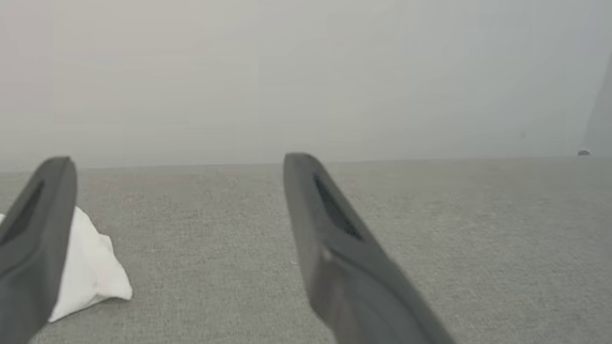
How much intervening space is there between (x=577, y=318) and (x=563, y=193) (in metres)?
0.128

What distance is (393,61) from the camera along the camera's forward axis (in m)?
0.616

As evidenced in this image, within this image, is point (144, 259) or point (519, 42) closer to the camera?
point (144, 259)

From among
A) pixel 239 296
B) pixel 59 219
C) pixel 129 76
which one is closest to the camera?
pixel 59 219

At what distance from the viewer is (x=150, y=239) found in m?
0.349

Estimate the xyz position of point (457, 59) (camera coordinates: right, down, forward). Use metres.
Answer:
(0.171, -0.131, 0.637)

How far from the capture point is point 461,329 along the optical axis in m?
0.317

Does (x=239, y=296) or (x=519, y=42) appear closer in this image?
(x=239, y=296)

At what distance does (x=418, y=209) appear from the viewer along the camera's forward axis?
16.06 inches

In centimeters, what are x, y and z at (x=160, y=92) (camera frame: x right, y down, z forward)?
(-15.7, -8.5, 55.4)

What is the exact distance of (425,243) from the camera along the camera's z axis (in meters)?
0.375

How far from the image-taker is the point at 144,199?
0.387m

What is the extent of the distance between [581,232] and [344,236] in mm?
360

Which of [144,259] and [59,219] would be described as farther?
[144,259]

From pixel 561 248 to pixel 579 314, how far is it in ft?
0.178

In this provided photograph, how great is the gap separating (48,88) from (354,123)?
0.352 meters

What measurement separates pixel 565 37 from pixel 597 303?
16.49 inches

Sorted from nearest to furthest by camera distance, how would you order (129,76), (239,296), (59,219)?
(59,219) → (239,296) → (129,76)

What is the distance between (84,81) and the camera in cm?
52.2

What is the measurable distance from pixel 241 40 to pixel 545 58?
1.194 ft

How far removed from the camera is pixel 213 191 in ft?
1.314

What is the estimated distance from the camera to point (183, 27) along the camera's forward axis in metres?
0.525

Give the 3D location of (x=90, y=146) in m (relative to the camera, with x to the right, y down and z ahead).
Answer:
(-0.240, -0.024, 0.562)
